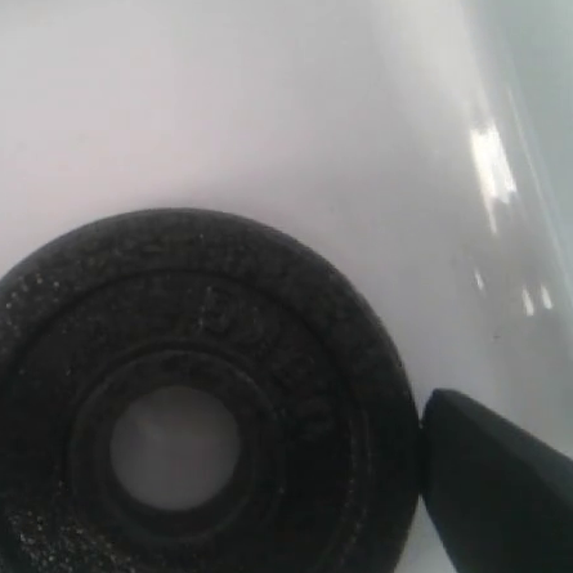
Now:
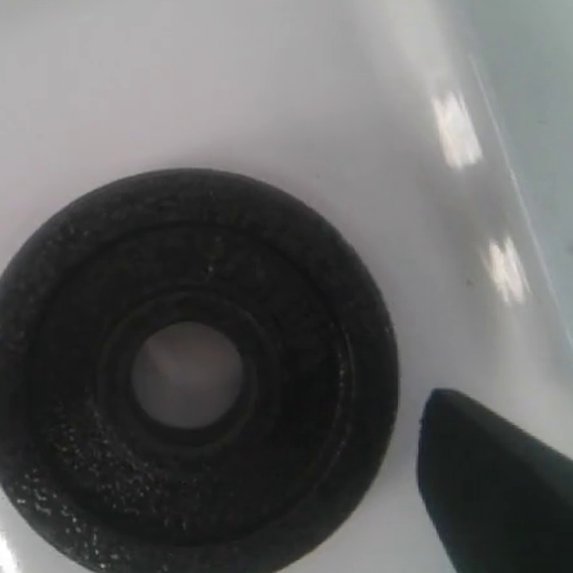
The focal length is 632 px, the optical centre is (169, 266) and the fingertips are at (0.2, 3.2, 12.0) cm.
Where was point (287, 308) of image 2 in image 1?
[290, 368]
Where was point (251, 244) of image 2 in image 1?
[248, 293]
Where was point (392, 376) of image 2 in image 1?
[412, 447]
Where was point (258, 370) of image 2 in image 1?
[258, 441]
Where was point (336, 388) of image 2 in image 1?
[348, 460]
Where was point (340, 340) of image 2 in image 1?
[352, 404]
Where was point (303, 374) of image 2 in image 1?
[310, 444]
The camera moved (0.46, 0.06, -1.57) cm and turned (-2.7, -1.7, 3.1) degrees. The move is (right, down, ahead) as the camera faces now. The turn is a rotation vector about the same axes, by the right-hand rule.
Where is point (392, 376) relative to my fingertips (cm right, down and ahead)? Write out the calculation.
In image 1: (412, 447)
Lens distortion: small
Without the rotation = (412, 447) rotated by (2.7, 1.7, -3.1) degrees = (439, 403)
Shift in x = 439 - 392 = 47 px
Pixels from centre = 439 - 169 = 270 px
Depth = (focal length * move right - pixels from centre * move ahead) / shift = (632 * 0.46 - 270 * (-1.57)) / 47 = (290.72 - (-423.9)) / 47 = 714.62 / 47 = 15.2 cm
Right of the camera = (x - centre x) * depth / focal length = (392 - 169) * 15.2 / 632 = 5.4 cm
Down from the camera = (y - centre y) * depth / focal length = (376 - 266) * 15.2 / 632 = 2.6 cm
Offset = (right, down, depth) - fingertips = (5.4, 2.6, 15.2) - (0.2, 3.2, 12.0) = (5.2, -0.6, 3.2) cm
Is that point where the fingertips would close? no
